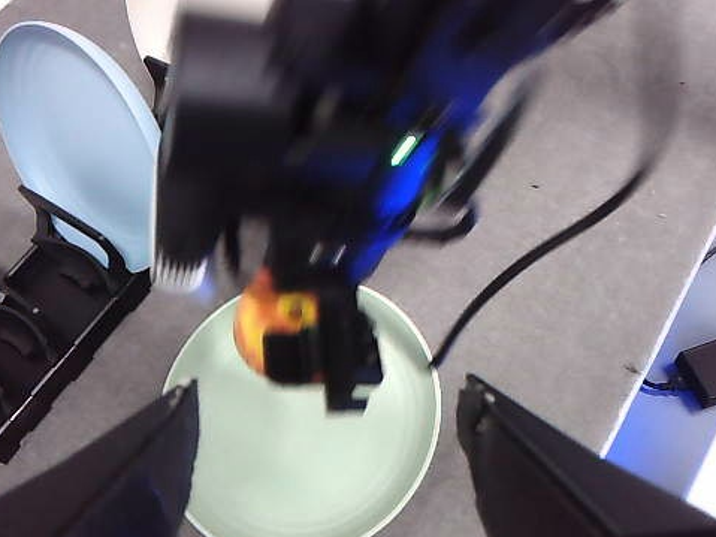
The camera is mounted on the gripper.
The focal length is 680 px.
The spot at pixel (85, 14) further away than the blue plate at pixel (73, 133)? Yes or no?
Yes
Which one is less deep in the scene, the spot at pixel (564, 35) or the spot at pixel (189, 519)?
spot at pixel (564, 35)
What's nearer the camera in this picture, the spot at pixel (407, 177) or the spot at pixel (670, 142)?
spot at pixel (407, 177)
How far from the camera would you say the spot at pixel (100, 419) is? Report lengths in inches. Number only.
20.2
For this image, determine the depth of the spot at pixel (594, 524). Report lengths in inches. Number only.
3.2
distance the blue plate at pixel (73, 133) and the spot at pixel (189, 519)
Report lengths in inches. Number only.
12.3
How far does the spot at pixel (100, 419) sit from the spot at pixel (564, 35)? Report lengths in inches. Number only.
16.9
